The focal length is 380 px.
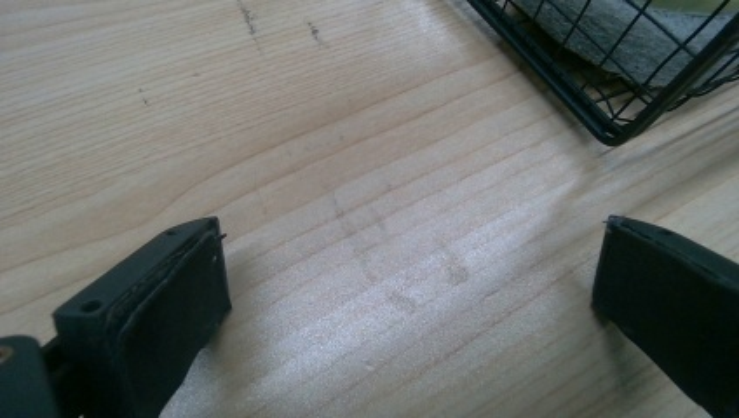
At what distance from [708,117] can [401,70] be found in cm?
10.2

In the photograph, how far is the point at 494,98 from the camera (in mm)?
127

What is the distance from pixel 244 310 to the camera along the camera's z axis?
97 mm

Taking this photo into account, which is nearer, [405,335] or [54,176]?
[405,335]

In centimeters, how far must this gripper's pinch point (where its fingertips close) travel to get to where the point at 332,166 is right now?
3.0

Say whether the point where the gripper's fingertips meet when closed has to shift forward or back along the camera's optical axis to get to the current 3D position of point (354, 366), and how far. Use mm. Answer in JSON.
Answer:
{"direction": "back", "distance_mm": 23}

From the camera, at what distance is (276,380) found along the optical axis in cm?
9.0

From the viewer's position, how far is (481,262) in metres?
0.102

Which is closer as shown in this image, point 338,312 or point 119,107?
point 338,312

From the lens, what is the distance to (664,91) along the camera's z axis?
0.296ft

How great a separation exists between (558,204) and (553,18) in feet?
0.208

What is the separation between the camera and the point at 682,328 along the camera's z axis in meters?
0.066

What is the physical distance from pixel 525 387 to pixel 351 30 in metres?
0.131

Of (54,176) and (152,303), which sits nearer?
(152,303)

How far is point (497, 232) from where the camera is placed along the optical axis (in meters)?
0.106

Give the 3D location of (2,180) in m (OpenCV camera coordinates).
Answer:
(-0.114, -0.009, 0.116)

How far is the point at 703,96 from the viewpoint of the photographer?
0.126 m

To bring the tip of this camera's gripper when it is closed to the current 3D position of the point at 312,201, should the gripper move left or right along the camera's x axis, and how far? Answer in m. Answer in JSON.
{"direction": "left", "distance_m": 0.026}

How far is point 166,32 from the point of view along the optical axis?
0.145m

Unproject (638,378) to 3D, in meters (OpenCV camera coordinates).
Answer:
(0.063, 0.040, 0.088)

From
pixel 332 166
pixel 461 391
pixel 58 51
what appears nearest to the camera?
pixel 461 391

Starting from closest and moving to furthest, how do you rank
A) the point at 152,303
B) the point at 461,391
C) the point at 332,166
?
1. the point at 152,303
2. the point at 461,391
3. the point at 332,166

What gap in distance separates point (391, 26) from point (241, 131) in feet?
0.231

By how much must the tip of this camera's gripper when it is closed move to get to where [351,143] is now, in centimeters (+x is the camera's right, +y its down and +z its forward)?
(-1.5, -2.8, 0.7)

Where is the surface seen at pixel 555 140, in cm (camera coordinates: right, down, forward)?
(5.9, -2.2, 11.9)

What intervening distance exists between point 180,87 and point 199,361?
9.3 centimetres

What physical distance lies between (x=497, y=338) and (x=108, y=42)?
170mm
